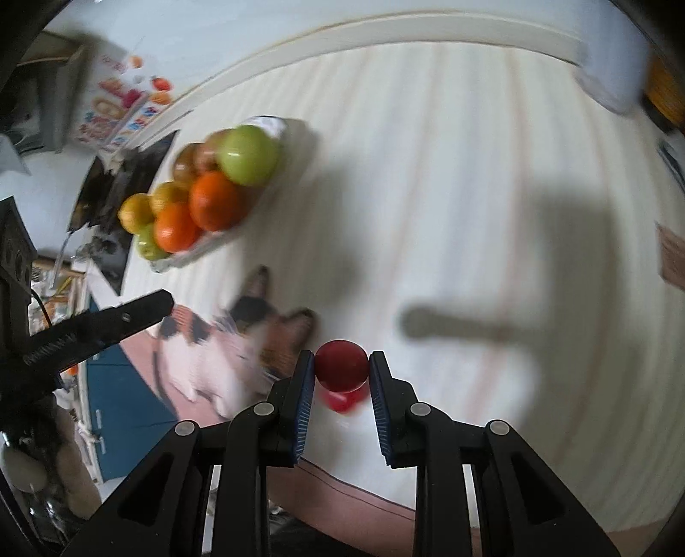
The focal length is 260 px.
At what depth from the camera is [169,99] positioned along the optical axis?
41.4 cm

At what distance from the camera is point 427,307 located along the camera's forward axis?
0.175m

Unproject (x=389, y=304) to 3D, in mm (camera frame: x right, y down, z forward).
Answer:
(35, 9, 187)

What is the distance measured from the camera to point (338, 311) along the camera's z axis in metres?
0.203

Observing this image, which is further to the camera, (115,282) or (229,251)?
(115,282)

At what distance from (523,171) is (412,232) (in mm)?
107

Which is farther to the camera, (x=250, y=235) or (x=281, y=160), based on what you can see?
(x=250, y=235)

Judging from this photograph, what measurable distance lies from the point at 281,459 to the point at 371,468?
0.147 m

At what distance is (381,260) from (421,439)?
14.5cm

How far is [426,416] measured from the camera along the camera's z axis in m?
0.070

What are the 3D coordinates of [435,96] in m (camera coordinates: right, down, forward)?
(0.092, -0.189, 0.193)

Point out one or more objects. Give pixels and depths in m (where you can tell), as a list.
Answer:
- tray [187,254]: 0.290 m
- red apple [341,364]: 0.115 m
- dark board [124,189]: 0.464 m
- colourful printed sheet [116,116]

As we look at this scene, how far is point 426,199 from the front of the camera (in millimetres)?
186

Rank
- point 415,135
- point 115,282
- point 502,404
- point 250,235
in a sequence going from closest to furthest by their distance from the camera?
point 502,404, point 415,135, point 250,235, point 115,282

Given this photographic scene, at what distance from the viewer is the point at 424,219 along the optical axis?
185 mm

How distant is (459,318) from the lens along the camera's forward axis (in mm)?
164

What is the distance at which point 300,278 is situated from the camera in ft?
0.733

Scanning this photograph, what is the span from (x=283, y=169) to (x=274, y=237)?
79mm
